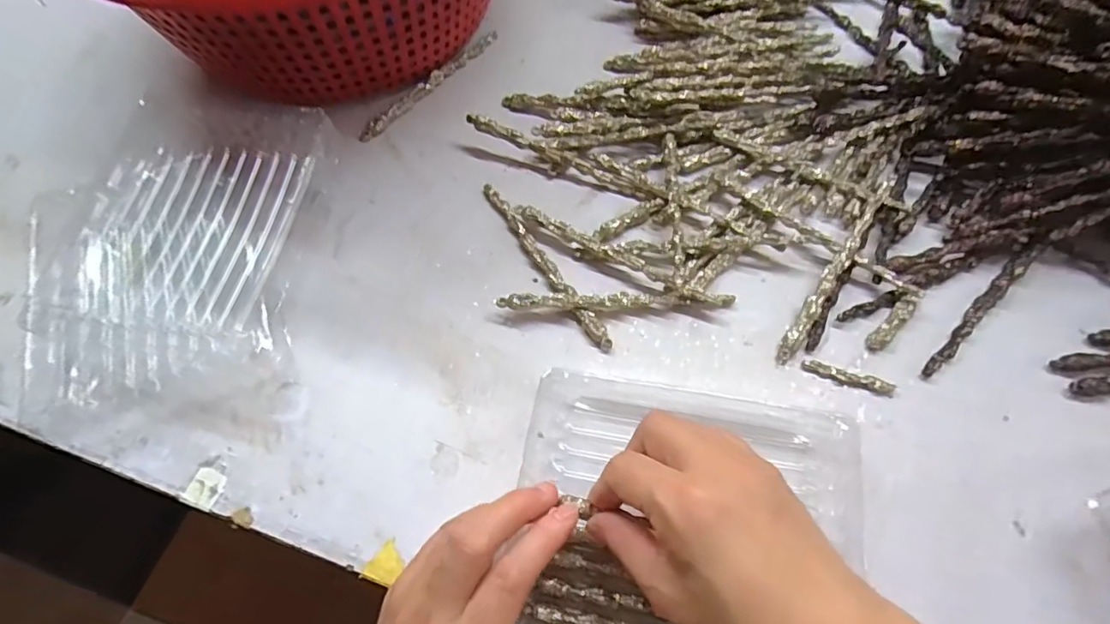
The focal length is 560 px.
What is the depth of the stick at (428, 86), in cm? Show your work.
Edge pixels: (358, 139), (495, 31)
Real span ≈ 14.6 cm
Apparent span = sqrt((495 - 358)^2 + (139 - 31)^2) = 174 px
Distance from the camera = focal length * real span / apparent span = 560 * 14.6 / 174 = 47.0 cm
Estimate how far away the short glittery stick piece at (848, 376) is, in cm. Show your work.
Edge pixels: (800, 364), (895, 391)
Real span ≈ 6.1 cm
Apparent span = sqrt((895 - 800)^2 + (391 - 364)^2) = 99 px
Distance from the camera = focal length * real span / apparent span = 560 * 6.1 / 99 = 34.5 cm
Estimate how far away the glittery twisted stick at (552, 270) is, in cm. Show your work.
Edge pixels: (484, 185), (611, 350)
Real span ≈ 14.3 cm
Apparent span = sqrt((611 - 484)^2 + (350 - 185)^2) = 208 px
Distance from the camera = focal length * real span / apparent span = 560 * 14.3 / 208 = 38.5 cm
